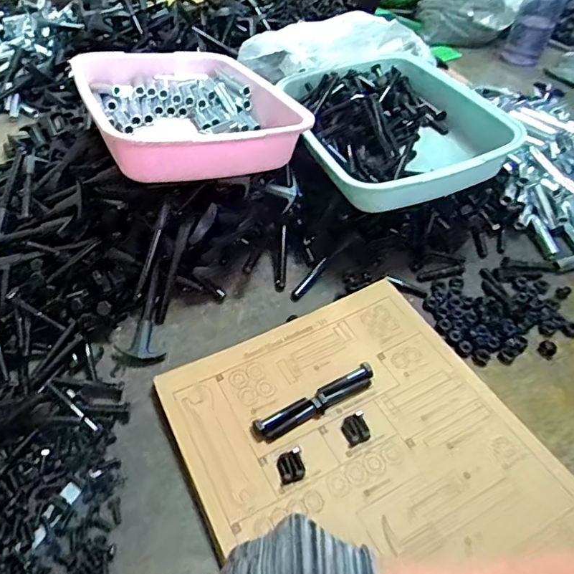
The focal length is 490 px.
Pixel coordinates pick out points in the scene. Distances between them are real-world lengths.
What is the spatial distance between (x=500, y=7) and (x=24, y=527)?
4.223ft

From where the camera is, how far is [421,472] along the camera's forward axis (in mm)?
493

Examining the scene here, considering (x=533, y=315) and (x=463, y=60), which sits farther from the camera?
(x=463, y=60)

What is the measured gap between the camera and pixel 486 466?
0.500 meters

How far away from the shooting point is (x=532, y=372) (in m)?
0.600

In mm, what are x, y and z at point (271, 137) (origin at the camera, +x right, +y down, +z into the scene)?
(-17, -155, 498)

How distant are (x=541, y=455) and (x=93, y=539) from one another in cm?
40.8

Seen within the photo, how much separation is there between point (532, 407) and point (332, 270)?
256 millimetres

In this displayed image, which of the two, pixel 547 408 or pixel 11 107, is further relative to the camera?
pixel 11 107

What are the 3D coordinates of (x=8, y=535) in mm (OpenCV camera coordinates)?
(-236, 208, 421)

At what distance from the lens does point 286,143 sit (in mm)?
520

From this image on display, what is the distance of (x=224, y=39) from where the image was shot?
1007mm

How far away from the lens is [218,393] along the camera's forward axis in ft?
1.697

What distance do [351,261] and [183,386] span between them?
0.271 metres

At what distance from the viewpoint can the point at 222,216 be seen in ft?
1.926

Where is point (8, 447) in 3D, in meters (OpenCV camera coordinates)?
(-0.266, 0.152, 0.464)

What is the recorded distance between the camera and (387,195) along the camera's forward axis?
59.1 cm

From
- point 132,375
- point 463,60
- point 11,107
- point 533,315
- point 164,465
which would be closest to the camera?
point 164,465

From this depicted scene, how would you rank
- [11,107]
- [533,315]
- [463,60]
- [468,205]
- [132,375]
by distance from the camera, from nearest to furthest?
1. [132,375]
2. [533,315]
3. [468,205]
4. [11,107]
5. [463,60]

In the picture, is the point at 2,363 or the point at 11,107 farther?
the point at 11,107

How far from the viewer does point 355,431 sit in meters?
0.506

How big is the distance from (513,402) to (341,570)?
11.13 inches
